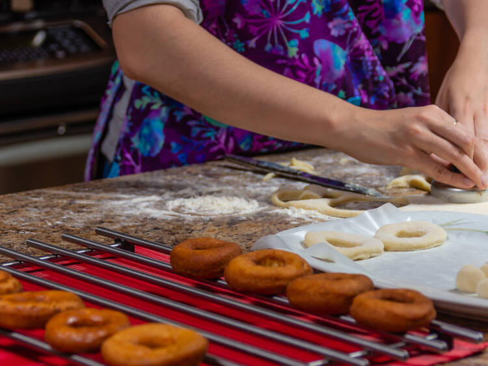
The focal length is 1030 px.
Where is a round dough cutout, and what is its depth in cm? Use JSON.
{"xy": [347, 243], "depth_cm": 119.2}
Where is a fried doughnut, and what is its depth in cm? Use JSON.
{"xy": [393, 309], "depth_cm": 93.2}
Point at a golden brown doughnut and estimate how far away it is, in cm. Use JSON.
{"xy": [265, 271], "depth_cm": 102.5}
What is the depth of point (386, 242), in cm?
118.7
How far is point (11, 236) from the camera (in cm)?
131.8
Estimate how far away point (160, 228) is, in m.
1.354
